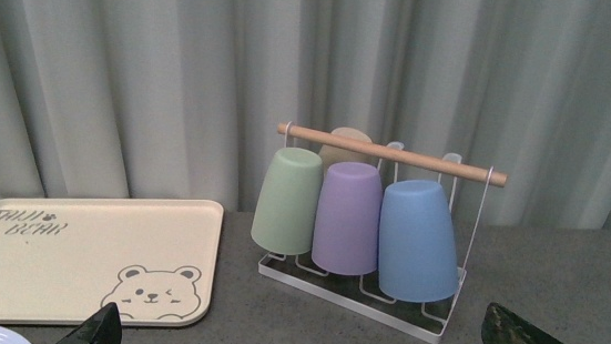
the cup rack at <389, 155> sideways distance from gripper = Right: 13.5 cm
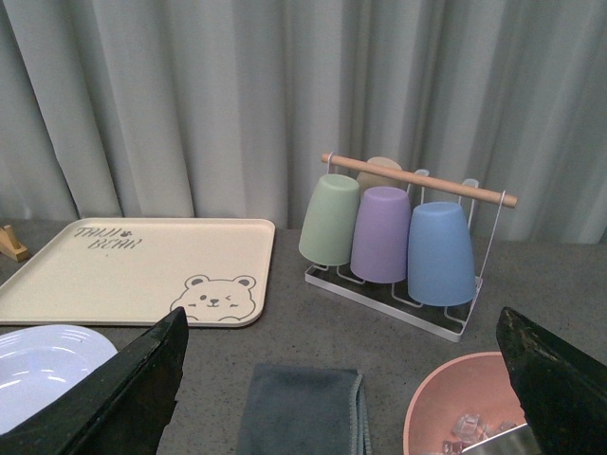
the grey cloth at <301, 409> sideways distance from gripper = Left: 1.1 cm
